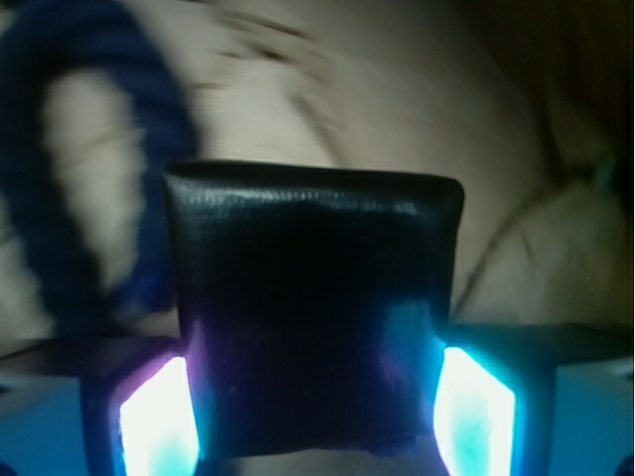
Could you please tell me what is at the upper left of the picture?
It is a thick, dark blue loop that looks like a rope or cord.
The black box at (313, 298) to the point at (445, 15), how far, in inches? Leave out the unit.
3.5
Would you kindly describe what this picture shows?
A dark, blurry close-up shows a black, squarish object between two brightly lit gripper fingers, with a thick blue loop and a pale surface behind it.
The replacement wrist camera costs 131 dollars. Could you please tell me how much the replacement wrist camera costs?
131 dollars.
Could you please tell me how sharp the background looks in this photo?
Quite blurry.
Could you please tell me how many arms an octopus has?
An octopus has eight arms.
